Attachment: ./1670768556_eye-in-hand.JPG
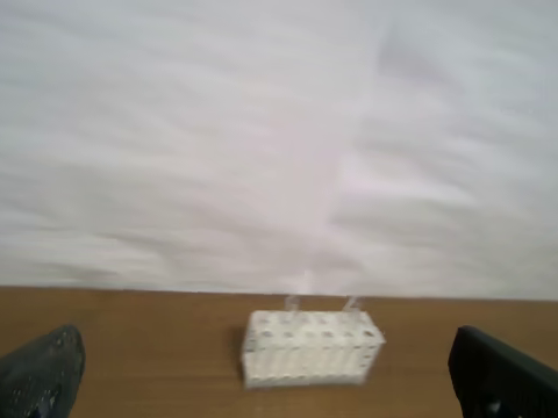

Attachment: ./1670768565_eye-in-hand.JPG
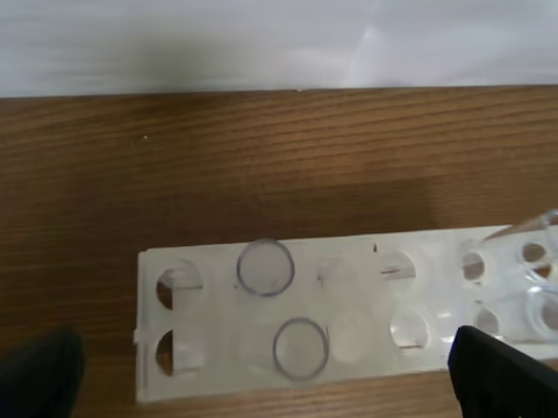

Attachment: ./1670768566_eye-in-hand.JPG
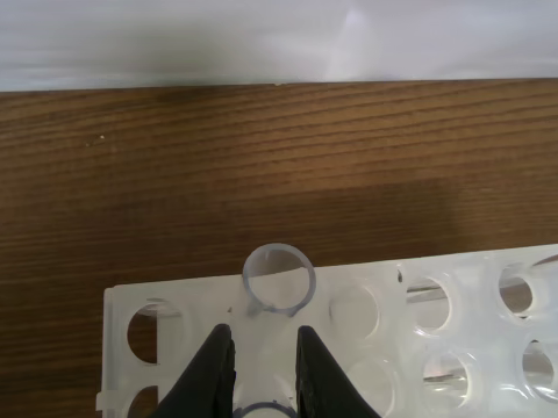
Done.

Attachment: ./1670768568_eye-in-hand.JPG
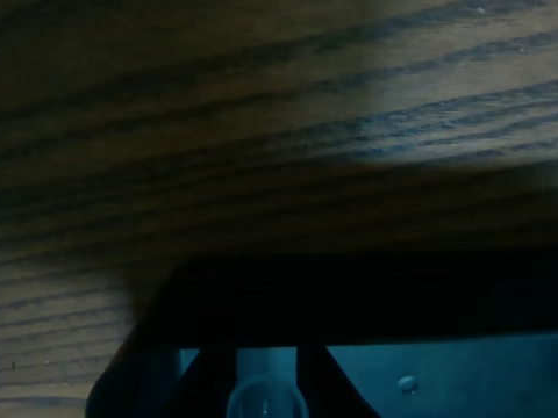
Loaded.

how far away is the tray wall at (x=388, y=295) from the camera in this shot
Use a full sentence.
Along the camera's viewing axis, the tray wall at (x=388, y=295) is 0.092m out.

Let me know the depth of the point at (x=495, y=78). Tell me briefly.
The point at (x=495, y=78) sits 0.099m from the camera.

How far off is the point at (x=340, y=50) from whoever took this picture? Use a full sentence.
The point at (x=340, y=50) has a depth from the camera of 0.092m.

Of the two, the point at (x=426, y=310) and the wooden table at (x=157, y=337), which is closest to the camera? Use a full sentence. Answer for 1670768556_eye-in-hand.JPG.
The nearer to the camera, of the point at (x=426, y=310) and the wooden table at (x=157, y=337), is the wooden table at (x=157, y=337).

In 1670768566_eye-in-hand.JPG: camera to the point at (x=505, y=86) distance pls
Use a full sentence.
The distance from the camera to the point at (x=505, y=86) is 0.283m.

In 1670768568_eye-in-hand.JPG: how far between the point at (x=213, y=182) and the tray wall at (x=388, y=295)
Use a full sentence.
The Euclidean distance from the point at (x=213, y=182) to the tray wall at (x=388, y=295) measures 0.054m.

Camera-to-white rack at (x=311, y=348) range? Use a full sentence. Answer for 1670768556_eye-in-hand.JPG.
The distance between the lens and the white rack at (x=311, y=348) is 0.491m.

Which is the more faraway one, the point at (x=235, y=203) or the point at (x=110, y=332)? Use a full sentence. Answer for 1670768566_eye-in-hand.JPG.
Looking at the point at (x=235, y=203) and the point at (x=110, y=332), the one further back is the point at (x=235, y=203).

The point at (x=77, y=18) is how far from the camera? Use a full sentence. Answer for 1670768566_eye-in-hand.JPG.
The range from the camera to the point at (x=77, y=18) is 0.199m.

